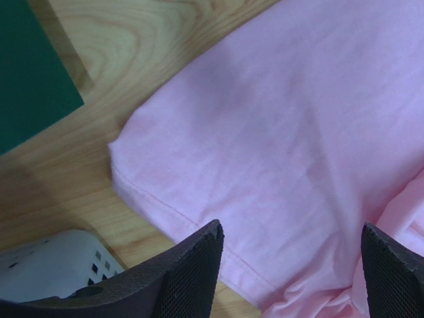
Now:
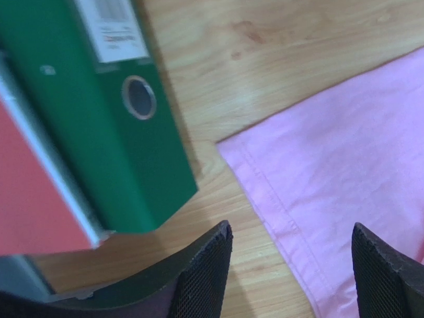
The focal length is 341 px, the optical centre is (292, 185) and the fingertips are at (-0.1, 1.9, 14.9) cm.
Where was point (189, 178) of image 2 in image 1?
[69, 87]
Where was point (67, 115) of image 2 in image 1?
out of view
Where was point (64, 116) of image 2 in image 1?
out of view
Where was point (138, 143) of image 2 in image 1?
out of view
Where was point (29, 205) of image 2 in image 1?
out of view
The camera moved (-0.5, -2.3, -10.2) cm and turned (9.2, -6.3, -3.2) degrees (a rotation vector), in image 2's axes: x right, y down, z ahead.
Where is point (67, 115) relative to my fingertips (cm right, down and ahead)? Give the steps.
Match in image 1: out of view, so can't triangulate
Depth ≈ 21.3 cm
Right of the camera = (x − centre x) × depth ÷ focal length = (67 − 292) × 21.3 ÷ 341 = -14.1 cm
Down from the camera = (y − centre y) × depth ÷ focal length = (115 − 185) × 21.3 ÷ 341 = -4.4 cm
From the fingertips = (right, down, depth) − fingertips = (-14.1, -4.4, 21.3) − (-0.1, 1.9, 14.9) = (-14.0, -6.3, 6.4) cm
Between the fingers? no
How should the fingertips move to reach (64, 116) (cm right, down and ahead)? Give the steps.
Match in image 1: out of view, so can't triangulate
Depth ≈ 21.3 cm
Right of the camera ≈ -14.4 cm
Down from the camera ≈ -4.3 cm
From the fingertips = (right, down, depth) − fingertips = (-14.4, -4.3, 21.3) − (-0.1, 1.9, 14.9) = (-14.3, -6.2, 6.4) cm
Between the fingers? no
